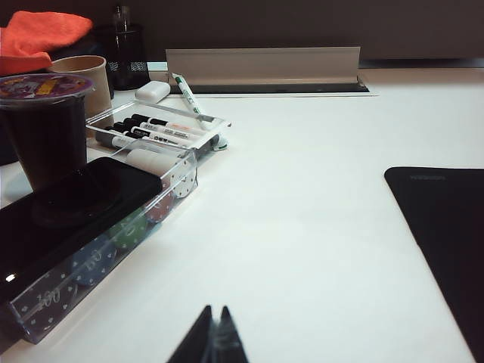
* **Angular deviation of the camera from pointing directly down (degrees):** 56 degrees
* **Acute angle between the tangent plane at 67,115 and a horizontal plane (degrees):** 84 degrees
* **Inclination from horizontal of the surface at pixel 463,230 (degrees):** 1 degree
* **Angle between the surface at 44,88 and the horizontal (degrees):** 7 degrees
